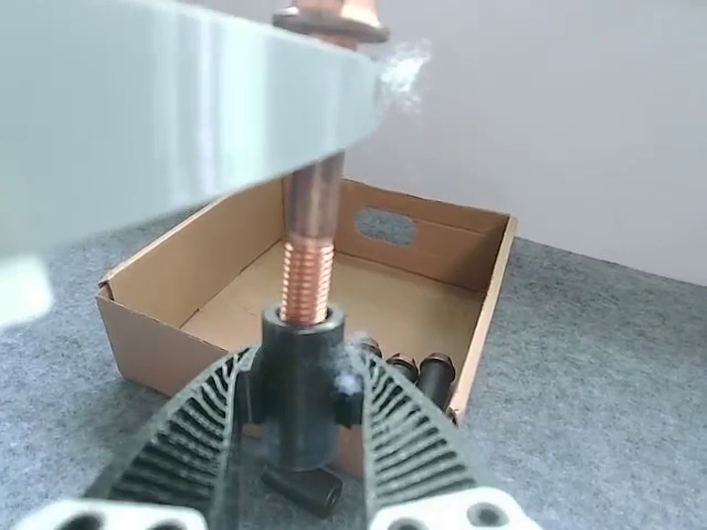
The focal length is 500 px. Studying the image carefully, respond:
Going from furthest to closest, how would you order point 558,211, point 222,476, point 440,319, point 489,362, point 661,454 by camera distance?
point 558,211 → point 440,319 → point 489,362 → point 661,454 → point 222,476

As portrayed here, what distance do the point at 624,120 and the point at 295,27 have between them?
14.54 inches

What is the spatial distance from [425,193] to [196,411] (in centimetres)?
39.4

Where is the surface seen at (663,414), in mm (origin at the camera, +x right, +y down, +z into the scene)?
(180, 90, 286)

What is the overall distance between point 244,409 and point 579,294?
0.337 m

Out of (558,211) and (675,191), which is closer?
(675,191)

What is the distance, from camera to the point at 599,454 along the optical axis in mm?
262

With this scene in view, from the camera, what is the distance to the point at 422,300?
0.371 metres

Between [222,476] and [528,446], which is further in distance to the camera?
[528,446]

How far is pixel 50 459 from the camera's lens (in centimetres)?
24.7

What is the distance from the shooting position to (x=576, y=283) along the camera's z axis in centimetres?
39.7

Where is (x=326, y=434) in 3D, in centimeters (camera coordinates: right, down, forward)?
(-0.5, 4.3, 12.0)

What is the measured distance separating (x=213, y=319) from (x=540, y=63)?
11.99 inches

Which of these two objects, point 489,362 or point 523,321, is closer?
point 489,362

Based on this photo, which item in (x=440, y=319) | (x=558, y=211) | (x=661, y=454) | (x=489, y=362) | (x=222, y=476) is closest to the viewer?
(x=222, y=476)

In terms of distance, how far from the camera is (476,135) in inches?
16.73

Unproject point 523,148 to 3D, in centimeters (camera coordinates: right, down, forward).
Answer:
(14.5, -8.9, 41.4)

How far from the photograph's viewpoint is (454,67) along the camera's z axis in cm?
40.7

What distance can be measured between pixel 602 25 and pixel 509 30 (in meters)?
0.063

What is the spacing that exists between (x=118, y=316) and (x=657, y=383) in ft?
1.032

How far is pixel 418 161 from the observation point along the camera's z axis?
0.459 metres

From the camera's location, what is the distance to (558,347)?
332 millimetres

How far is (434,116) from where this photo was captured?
433 mm
